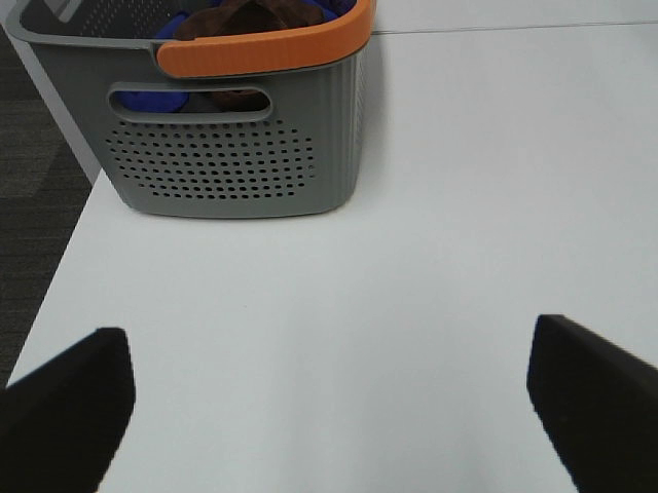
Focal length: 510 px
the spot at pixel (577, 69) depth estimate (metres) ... 0.621
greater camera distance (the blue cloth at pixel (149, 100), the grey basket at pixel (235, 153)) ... blue cloth
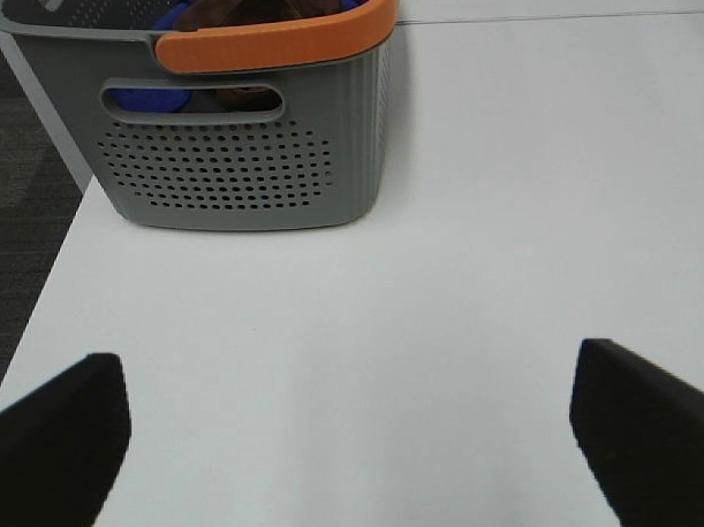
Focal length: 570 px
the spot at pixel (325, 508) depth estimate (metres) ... 0.346
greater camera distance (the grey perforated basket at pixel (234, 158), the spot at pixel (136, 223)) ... spot at pixel (136, 223)
